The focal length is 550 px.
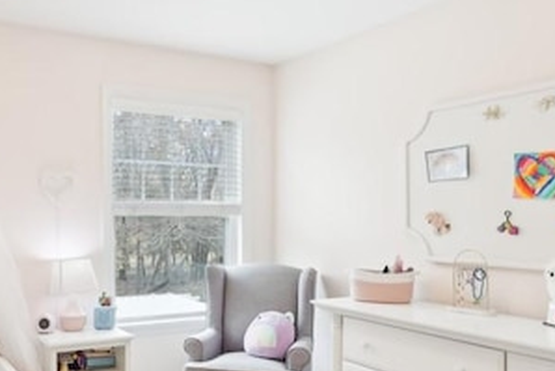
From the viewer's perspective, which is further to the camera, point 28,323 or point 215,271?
point 215,271

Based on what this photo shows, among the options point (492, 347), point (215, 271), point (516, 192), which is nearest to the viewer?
point (492, 347)

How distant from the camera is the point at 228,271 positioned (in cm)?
378

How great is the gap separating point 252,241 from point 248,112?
3.21 feet

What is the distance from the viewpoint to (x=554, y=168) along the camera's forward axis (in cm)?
273

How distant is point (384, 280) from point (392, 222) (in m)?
0.52

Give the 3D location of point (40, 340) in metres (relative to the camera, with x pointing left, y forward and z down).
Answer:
(1.35, 2.91, 0.88)

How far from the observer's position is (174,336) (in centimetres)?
378

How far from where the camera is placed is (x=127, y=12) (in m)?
3.13

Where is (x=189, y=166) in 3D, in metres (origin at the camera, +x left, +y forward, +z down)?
(0.67, 4.01, -0.13)

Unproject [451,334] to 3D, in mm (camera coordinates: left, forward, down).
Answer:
(-722, 2485, 645)

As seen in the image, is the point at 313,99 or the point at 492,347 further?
the point at 313,99

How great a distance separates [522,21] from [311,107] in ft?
4.89

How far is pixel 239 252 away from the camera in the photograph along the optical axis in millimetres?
4192

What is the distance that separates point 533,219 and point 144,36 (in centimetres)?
246

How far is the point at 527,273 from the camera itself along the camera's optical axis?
2.81 meters

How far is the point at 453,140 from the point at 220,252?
186 cm

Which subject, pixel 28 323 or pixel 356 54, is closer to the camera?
pixel 28 323

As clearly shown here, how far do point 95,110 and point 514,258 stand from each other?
8.40ft

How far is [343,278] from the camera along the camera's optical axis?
3751 mm

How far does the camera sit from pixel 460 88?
3.16 m

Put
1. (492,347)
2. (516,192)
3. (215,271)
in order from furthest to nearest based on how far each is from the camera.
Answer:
1. (215,271)
2. (516,192)
3. (492,347)

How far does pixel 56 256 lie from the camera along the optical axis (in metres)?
3.31
